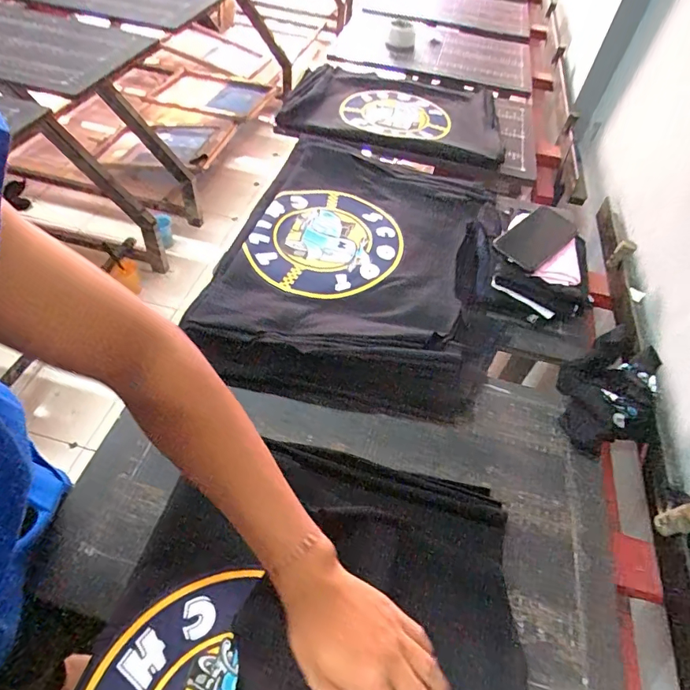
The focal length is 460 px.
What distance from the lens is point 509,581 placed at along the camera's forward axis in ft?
1.57

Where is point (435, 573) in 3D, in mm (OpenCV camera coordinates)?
(94, 235, 469)

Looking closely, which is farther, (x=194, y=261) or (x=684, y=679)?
(x=194, y=261)

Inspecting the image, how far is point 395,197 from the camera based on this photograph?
2.890ft

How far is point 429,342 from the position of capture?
0.61m

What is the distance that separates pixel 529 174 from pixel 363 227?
1.695 ft

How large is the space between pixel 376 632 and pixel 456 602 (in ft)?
0.42

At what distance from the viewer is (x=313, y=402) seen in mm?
614

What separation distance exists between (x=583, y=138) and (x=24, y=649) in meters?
1.51

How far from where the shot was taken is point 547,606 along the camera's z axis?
468 mm

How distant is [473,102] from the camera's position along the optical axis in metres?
1.22

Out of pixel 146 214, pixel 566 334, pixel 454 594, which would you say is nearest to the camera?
pixel 454 594

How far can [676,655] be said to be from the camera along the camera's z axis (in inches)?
19.65

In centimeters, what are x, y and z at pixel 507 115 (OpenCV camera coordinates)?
(46.4, -65.5, 130.1)

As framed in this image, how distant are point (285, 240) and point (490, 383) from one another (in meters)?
0.39

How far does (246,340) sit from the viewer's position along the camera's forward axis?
2.016 ft

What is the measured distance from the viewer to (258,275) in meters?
0.71

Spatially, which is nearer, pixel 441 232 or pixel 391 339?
pixel 391 339

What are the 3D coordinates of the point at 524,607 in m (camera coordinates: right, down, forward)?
(0.184, 0.268, 0.466)

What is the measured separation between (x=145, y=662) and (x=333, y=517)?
209 millimetres

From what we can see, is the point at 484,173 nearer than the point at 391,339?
No

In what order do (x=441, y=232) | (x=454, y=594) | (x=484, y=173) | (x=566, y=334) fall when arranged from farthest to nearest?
(x=484, y=173) → (x=441, y=232) → (x=566, y=334) → (x=454, y=594)

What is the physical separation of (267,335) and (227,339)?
0.05 meters
